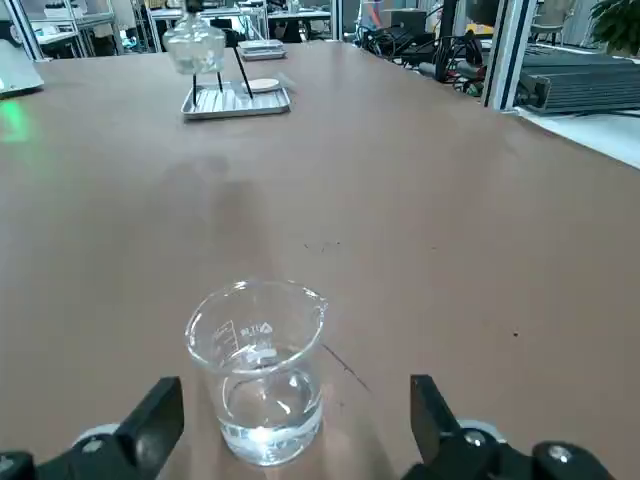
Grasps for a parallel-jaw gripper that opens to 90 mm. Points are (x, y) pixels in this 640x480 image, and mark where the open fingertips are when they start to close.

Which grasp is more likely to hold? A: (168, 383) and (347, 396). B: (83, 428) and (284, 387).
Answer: A

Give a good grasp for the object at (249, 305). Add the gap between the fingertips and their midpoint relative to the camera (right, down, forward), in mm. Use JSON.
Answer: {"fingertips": [[173, 382], [348, 342]], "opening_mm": 84, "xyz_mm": [-27, 57, 184]}

